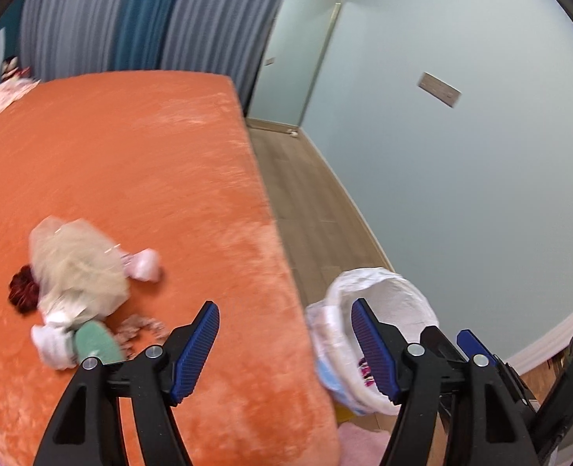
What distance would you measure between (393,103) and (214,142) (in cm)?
104.5

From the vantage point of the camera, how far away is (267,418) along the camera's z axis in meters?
0.22

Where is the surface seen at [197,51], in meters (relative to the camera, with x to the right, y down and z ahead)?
(-0.674, -1.406, 1.373)

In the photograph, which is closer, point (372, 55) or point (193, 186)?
point (193, 186)

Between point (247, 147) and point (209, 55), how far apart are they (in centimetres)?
145.7

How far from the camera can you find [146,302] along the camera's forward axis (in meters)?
0.28

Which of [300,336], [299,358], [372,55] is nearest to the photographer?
[299,358]

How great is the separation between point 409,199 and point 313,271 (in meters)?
0.59

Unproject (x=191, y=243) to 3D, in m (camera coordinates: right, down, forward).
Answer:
(-0.153, 0.016, 0.367)

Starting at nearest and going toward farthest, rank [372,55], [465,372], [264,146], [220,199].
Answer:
[465,372], [220,199], [372,55], [264,146]

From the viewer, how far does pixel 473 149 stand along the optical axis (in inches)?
28.66

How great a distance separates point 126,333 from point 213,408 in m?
0.14

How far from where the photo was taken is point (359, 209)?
1413 mm

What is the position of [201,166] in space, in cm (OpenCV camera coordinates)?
(-19.4, -15.4, 51.5)

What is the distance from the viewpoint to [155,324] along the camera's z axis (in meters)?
0.25

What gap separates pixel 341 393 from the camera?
25.8 centimetres

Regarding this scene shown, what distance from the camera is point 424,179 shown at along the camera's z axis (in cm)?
98.3

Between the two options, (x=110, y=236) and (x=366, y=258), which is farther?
(x=366, y=258)

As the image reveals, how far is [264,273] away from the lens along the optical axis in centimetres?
37.8

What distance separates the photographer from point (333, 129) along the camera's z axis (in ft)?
5.37

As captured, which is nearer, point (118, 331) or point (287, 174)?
point (118, 331)

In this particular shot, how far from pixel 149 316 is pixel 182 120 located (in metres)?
0.62

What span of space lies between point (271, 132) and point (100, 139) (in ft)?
5.53
